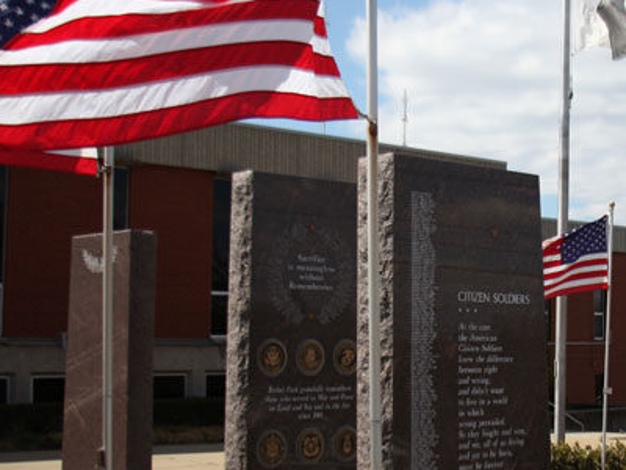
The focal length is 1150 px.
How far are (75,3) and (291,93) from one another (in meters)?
1.11

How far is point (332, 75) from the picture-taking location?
219 inches

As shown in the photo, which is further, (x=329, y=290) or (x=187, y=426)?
(x=187, y=426)

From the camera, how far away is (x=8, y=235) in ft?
97.0

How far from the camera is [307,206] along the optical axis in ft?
37.0

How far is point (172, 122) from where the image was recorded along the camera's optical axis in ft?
17.6

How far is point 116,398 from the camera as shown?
1359 centimetres

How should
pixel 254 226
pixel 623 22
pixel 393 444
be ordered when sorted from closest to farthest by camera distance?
pixel 393 444 → pixel 254 226 → pixel 623 22

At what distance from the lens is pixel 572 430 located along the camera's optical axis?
38798 millimetres

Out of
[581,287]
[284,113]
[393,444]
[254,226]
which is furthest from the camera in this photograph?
[581,287]

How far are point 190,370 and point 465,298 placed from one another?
999 inches

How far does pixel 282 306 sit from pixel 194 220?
70.6ft

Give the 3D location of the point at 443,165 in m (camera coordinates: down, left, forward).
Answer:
(-0.47, -0.87, 7.63)

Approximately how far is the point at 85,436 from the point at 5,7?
7281 millimetres

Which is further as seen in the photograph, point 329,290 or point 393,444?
point 329,290

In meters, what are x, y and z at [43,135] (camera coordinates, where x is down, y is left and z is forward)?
(-0.45, 1.20, 5.39)

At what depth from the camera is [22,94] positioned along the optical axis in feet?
17.8

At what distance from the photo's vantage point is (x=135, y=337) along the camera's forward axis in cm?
1390

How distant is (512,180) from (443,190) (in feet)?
2.44

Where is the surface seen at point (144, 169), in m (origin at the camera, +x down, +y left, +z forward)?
(-1.74, 4.37, 31.19)

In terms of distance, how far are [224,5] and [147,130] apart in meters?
0.70

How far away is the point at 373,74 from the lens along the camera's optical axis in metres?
5.63
